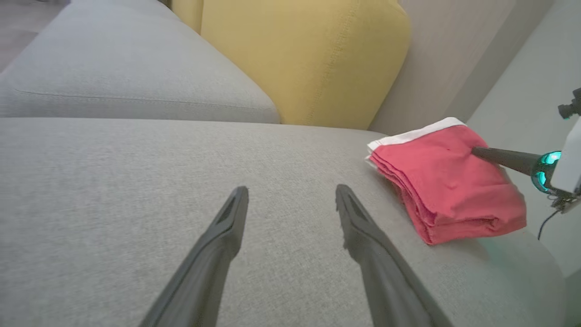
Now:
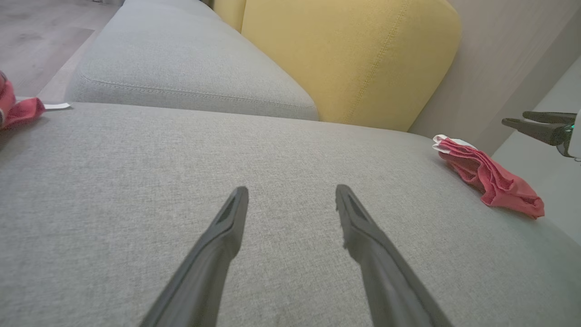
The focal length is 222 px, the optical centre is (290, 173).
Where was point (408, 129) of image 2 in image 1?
[368, 127]
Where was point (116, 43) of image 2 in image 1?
[52, 49]
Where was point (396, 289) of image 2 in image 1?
on the gripper
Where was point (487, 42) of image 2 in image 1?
[434, 40]
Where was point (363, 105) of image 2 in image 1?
[322, 105]
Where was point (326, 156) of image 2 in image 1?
[274, 161]
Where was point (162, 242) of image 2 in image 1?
[71, 275]
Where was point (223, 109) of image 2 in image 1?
[174, 115]
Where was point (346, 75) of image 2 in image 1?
[303, 75]
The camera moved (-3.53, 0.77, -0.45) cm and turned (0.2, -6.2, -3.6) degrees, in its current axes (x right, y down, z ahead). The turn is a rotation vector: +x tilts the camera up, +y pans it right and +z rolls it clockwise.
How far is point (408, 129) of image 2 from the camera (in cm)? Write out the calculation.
Match in image 1: (368, 127)
Lens distortion: small
With the camera's turn undone = (368, 127) rotated by (-0.2, 6.2, 3.6) degrees = (399, 132)
Disparity in x = 399 - 408 = -9 px, too small to triangulate
Estimated depth: about 76.7 cm
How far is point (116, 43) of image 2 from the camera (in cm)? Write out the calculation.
Match in image 1: (52, 49)
Lens distortion: too large to triangulate
Estimated depth: about 47.0 cm
